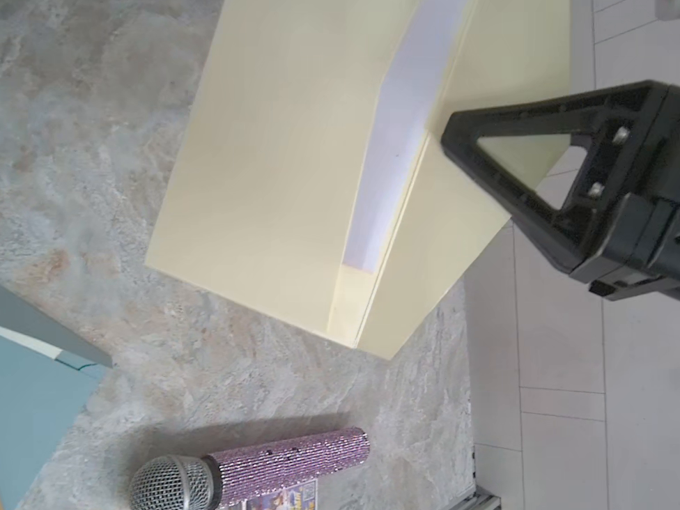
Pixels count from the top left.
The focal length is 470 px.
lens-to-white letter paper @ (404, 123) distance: 22.9 centimetres
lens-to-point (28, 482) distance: 28.4 centimetres
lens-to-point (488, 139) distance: 22.7 centimetres
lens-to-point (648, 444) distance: 58.3 centimetres
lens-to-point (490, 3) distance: 23.1 centimetres
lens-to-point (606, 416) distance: 61.7 centimetres
